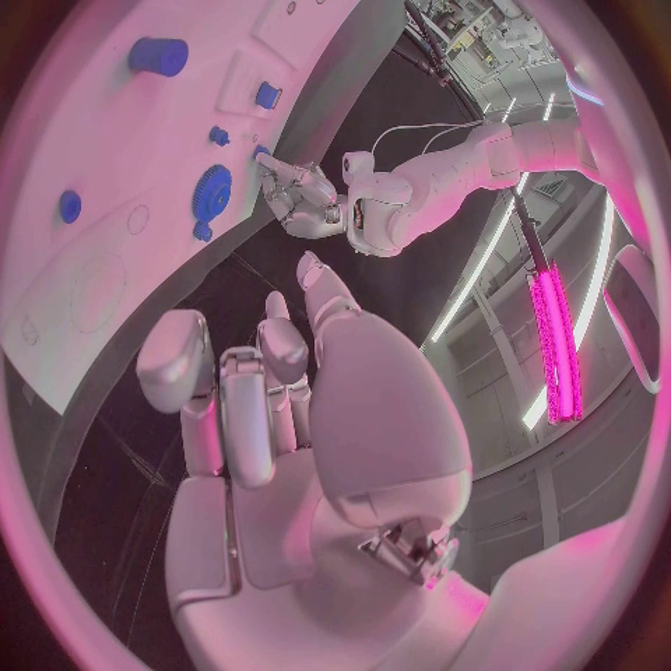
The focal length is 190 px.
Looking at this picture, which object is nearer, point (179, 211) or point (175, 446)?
point (179, 211)

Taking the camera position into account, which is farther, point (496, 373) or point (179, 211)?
point (496, 373)

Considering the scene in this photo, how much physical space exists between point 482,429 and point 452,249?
7.586ft

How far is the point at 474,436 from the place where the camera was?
2108 mm

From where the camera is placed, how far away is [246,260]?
2.728 ft

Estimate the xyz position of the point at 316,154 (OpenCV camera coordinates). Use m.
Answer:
(-0.040, -0.460, 0.494)

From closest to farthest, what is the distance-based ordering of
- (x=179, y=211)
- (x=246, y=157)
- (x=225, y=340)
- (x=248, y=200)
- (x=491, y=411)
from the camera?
(x=179, y=211) → (x=246, y=157) → (x=248, y=200) → (x=225, y=340) → (x=491, y=411)

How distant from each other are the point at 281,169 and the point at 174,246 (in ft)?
0.533

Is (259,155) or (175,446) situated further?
(175,446)

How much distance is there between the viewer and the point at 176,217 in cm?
14.8

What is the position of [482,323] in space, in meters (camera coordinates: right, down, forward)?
(2.319, -0.141, 2.284)

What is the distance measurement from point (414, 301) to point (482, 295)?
76.46 inches

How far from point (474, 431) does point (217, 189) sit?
326.0 centimetres

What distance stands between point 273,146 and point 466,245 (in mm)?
1332

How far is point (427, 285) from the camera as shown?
1.128m

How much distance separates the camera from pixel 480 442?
2.006 meters

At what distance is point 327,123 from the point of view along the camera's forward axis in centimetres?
38.8

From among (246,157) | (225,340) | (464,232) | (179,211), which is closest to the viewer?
(179,211)

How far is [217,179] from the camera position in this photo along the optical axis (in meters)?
0.164

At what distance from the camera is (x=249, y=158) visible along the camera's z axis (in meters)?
0.213

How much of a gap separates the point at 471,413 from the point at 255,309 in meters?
3.062

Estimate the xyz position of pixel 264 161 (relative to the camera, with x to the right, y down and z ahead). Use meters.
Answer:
(-0.092, -0.199, 0.217)

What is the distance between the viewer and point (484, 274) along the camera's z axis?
7.638 ft
